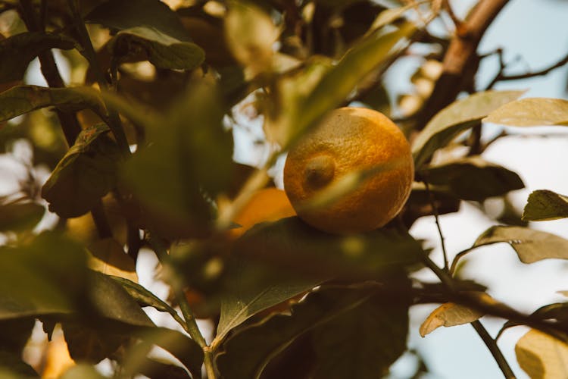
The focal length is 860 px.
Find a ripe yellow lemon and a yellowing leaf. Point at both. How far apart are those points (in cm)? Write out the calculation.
Ripe yellow lemon: pixel (344, 158), depth ≈ 41.8 cm
Yellowing leaf: pixel (448, 317), depth ≈ 39.9 cm
Gap in the image plane ≈ 8.8 cm
Depth gap = 41.8 - 39.9 = 1.9 cm
Straight-line distance = √(gap in the image plane² + depth gap²) = √(8.8² + 1.9²) = 9.0 cm
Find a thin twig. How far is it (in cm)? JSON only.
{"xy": [437, 223], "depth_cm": 47.9}
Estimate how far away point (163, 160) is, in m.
0.247
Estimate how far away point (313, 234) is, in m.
0.435
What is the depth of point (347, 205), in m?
0.418
